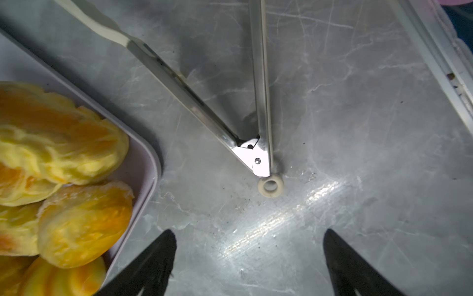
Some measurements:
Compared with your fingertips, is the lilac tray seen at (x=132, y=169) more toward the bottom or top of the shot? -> top
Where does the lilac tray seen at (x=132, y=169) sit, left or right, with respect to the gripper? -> left
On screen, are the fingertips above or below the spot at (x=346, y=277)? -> above
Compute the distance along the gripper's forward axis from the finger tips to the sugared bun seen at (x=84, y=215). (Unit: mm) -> 25
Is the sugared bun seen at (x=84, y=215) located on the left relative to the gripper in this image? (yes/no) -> yes
